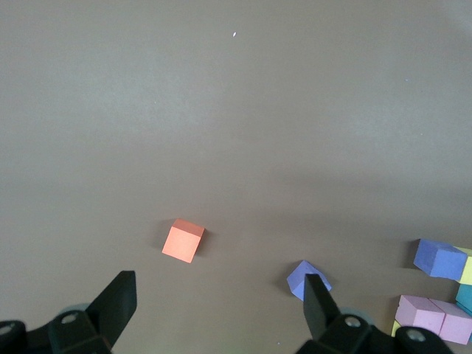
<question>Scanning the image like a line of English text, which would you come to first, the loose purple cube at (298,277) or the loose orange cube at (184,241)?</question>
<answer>the loose orange cube</answer>
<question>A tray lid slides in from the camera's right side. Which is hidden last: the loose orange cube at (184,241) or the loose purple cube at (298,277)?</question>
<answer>the loose orange cube</answer>
